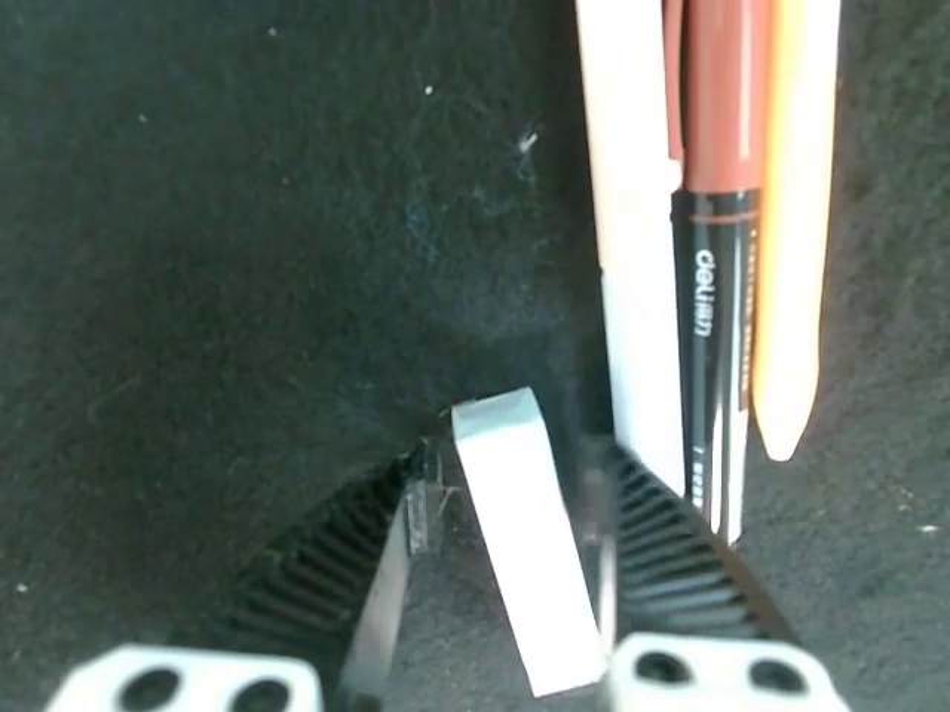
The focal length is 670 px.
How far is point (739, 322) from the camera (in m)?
0.13
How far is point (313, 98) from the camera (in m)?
0.12
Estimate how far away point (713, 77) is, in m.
0.11
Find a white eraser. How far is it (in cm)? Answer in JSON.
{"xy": [502, 444], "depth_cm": 13.0}
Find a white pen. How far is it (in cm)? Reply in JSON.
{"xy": [634, 174], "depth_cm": 11.6}
